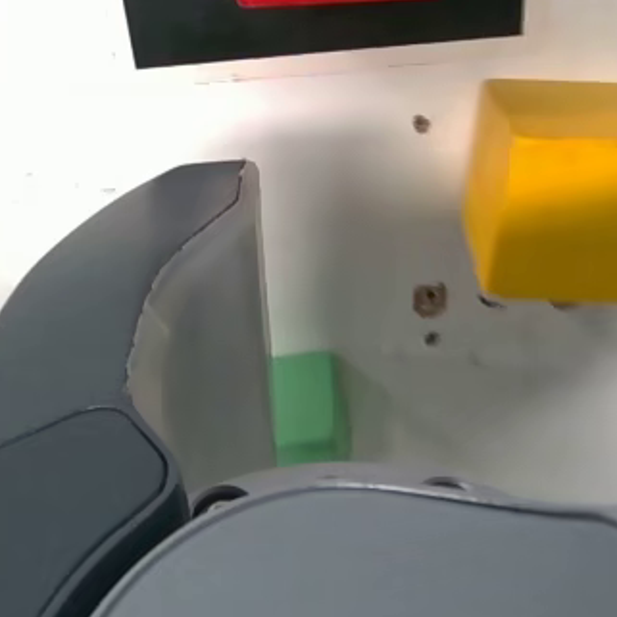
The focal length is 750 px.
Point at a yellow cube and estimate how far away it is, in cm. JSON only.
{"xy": [581, 187], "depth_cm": 15.8}
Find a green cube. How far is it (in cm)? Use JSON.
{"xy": [308, 406], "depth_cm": 21.8}
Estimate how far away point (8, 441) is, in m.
0.074
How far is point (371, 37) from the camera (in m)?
0.186
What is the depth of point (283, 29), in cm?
18.7
